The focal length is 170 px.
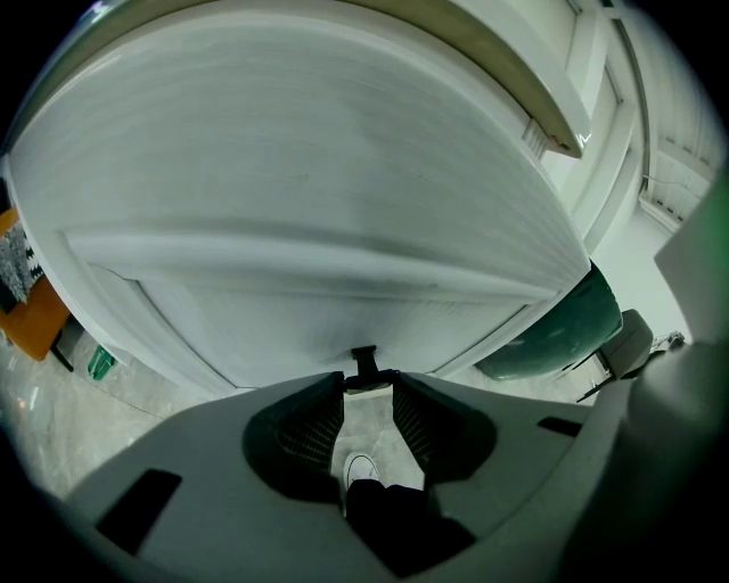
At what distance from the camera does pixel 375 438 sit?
39.4 centimetres

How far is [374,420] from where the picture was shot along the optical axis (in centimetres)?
41.7

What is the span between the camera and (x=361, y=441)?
38.4 centimetres
